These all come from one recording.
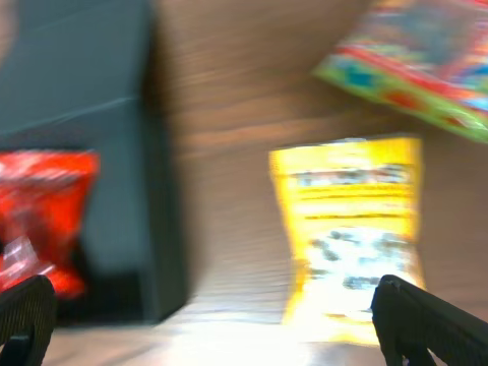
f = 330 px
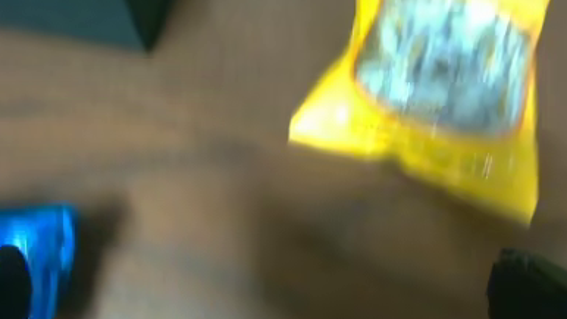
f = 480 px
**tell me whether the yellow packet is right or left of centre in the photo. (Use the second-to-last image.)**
right

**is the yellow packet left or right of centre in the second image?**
right

